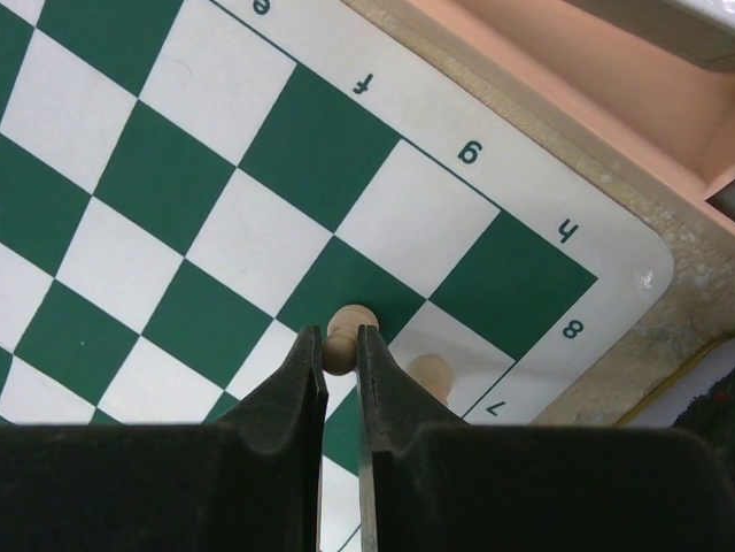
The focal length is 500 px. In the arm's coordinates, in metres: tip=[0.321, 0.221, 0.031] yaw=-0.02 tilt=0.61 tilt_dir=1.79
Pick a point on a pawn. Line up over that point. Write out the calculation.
Pawn: at (338, 330)
Going straight down, the gripper lands at: (349, 314)
Gap right in the image: about 0.000 m
Gap up in the image: about 0.003 m
Image right, in the arm's axes = (cos(yaw), sin(yaw)) = (cos(-0.02), sin(-0.02)) = (1.000, -0.020)
Image up, in the arm's axes = (-sin(yaw), cos(yaw)) = (0.020, 1.000)
Move = gap right * image right + gap up * image up = 0.000 * (1.000, -0.020) + 0.003 * (0.020, 1.000) = (0.000, 0.003) m
New position = tip + move = (0.321, 0.221) + (0.000, 0.003) = (0.321, 0.224) m
Length of the move = sqrt(0.000^2 + 0.003^2) = 0.003 m
Already lined up (within 0.02 m)? 0.003 < 0.02, so yes
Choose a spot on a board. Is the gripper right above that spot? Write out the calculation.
Board: at (155, 177)
Going straight down, the gripper lands at: (349, 314)
Gap right in the image: about -0.063 m
Gap up in the image: about 0.044 m
Image right, in the arm's axes = (cos(yaw), sin(yaw)) = (cos(-0.02), sin(-0.02)) = (1.000, -0.020)
Image up, in the arm's axes = (-sin(yaw), cos(yaw)) = (0.020, 1.000)
Move = gap right * image right + gap up * image up = -0.063 * (1.000, -0.020) + 0.044 * (0.020, 1.000) = (-0.062, 0.045) m
New position = tip + move = (0.321, 0.221) + (-0.062, 0.045) = (0.259, 0.266) m
Length of the move = sqrt((-0.062)^2 + 0.045^2) = 0.077 m
Lined up (within 0.02 m)? 0.077 >= 0.02, so no
